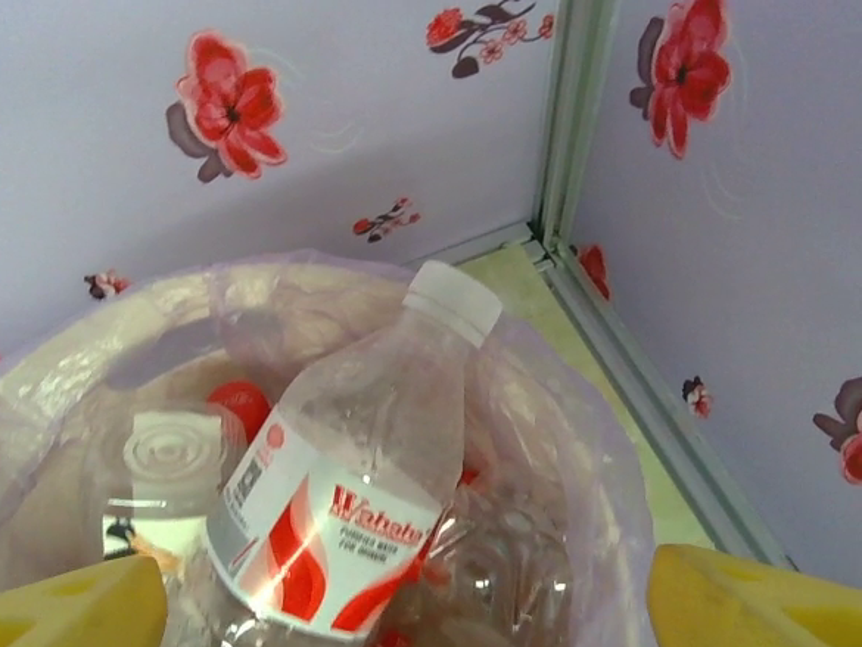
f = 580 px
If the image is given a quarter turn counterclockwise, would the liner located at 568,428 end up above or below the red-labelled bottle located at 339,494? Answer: above
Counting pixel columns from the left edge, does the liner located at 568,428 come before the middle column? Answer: no
